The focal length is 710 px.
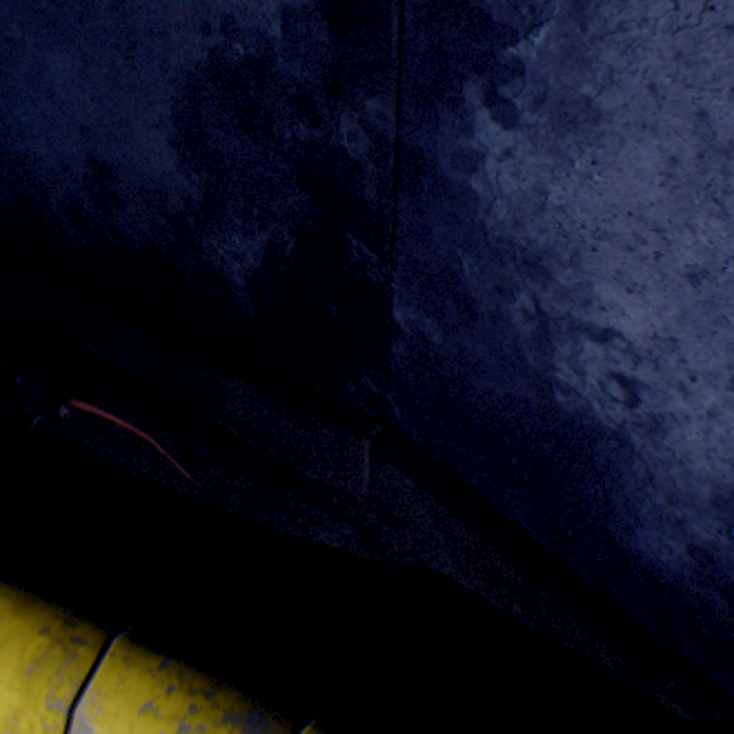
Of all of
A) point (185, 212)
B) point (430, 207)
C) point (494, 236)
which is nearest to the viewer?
point (494, 236)

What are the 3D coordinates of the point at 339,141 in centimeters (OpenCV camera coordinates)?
(-7, -54, 164)

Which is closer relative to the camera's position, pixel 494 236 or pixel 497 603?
pixel 494 236

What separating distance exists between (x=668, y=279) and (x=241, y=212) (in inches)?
44.7

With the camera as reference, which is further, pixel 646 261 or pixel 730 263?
pixel 646 261

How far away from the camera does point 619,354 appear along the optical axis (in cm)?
141

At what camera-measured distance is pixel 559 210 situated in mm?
1343

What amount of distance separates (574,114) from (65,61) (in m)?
1.60

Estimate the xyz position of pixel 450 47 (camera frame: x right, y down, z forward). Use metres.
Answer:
(0.16, -0.62, 1.33)

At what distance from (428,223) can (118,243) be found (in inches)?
50.1

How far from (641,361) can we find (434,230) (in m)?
0.50

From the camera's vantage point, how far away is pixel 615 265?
132 cm

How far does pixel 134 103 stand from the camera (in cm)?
194

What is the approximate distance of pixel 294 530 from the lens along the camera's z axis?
2165mm

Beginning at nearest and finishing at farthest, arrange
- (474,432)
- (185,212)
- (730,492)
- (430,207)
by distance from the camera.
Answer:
1. (730,492)
2. (430,207)
3. (474,432)
4. (185,212)

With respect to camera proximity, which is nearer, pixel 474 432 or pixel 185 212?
pixel 474 432

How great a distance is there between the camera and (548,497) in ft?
5.73

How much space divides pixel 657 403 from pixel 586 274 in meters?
0.26

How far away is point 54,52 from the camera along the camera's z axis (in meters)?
2.01

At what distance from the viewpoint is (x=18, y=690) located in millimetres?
1593

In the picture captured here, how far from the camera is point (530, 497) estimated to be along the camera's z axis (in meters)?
1.79

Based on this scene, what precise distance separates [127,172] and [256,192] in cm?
55

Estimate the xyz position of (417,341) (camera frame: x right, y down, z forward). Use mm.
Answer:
(118, -76, 1844)
